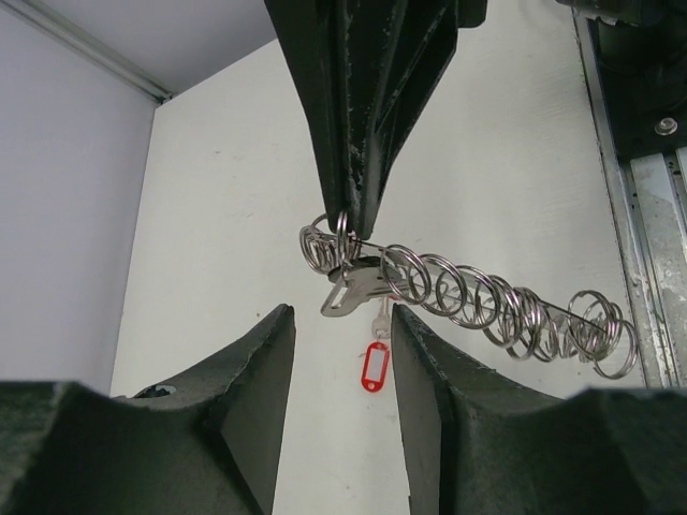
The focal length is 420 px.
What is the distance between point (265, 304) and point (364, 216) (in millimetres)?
402

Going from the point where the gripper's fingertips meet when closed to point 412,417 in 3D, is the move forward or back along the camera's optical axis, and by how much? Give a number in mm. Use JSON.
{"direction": "back", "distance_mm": 48}

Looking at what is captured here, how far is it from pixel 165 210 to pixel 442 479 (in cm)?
71.0

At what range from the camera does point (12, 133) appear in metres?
0.625

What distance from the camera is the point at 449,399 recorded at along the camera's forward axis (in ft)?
0.231

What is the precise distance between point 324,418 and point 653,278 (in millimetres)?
318

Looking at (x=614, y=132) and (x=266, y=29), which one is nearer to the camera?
(x=614, y=132)

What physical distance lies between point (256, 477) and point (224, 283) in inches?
19.92

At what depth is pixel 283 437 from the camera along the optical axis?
0.457 metres

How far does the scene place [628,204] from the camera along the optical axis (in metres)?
0.335

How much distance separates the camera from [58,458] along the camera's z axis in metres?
0.033

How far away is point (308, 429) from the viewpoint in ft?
1.451

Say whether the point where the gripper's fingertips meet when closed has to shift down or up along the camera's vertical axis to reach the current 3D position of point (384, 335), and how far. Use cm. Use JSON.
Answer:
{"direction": "down", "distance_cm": 5.5}

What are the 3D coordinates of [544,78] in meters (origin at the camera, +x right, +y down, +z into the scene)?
(0.190, -0.174, 0.395)

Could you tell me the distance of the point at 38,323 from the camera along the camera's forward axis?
0.612m

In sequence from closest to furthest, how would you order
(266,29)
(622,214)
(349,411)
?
(622,214)
(349,411)
(266,29)

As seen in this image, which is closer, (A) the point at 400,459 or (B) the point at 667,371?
(B) the point at 667,371

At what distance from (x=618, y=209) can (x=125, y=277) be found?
0.718 metres

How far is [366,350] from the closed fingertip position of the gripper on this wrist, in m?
0.282

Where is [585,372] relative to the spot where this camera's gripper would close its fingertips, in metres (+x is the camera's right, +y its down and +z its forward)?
(0.185, 0.067, 0.171)

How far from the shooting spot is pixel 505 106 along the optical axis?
0.411m

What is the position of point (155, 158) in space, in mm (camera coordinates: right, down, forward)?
(-343, -188, 759)

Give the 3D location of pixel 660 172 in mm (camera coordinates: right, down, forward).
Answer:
(250, -71, 328)

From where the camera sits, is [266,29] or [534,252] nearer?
[534,252]

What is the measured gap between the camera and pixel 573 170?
0.361m

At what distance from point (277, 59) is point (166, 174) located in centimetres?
27.3

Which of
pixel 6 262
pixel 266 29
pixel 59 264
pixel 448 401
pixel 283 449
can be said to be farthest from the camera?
pixel 266 29
